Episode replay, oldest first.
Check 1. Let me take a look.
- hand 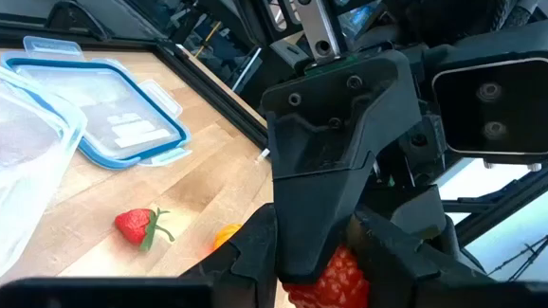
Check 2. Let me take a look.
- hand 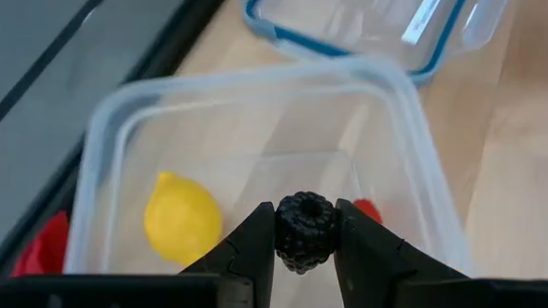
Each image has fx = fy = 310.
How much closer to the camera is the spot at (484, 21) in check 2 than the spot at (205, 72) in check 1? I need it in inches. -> 19.3 inches
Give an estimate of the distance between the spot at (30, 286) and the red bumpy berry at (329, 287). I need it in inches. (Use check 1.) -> About 2.5 inches
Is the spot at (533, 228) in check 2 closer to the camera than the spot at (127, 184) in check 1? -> Yes
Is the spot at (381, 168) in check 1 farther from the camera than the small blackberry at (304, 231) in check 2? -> Yes
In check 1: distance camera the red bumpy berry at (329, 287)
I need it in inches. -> About 3.1 inches
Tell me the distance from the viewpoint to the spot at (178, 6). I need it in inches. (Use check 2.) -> About 10.1 inches
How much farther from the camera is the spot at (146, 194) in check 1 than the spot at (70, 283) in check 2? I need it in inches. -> 11.7 inches
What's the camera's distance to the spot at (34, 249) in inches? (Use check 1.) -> About 8.5 inches
